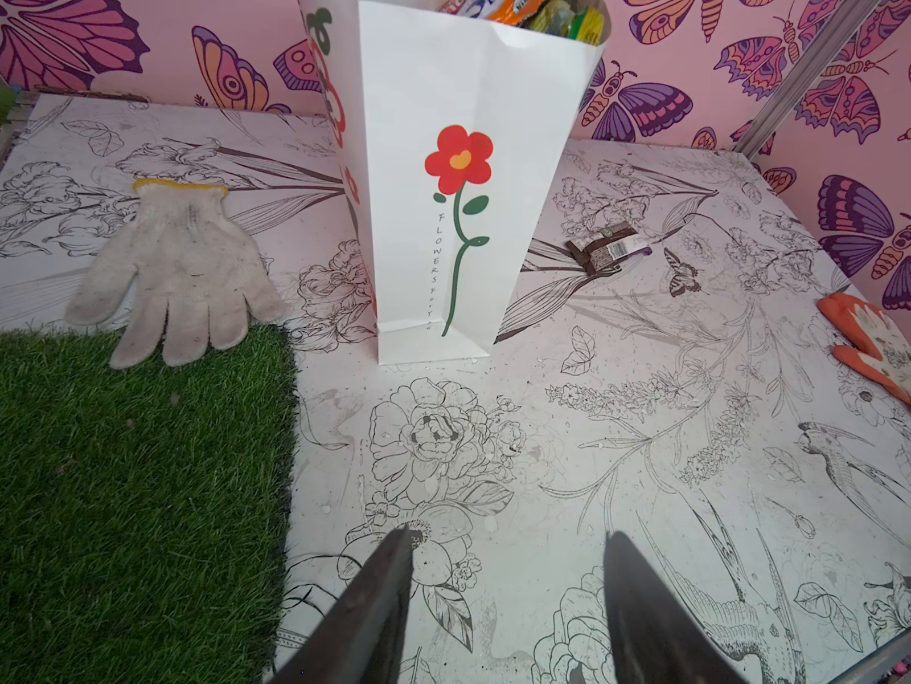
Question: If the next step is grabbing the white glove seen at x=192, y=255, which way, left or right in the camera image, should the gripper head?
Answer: Left.

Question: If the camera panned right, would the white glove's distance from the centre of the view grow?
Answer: Yes.

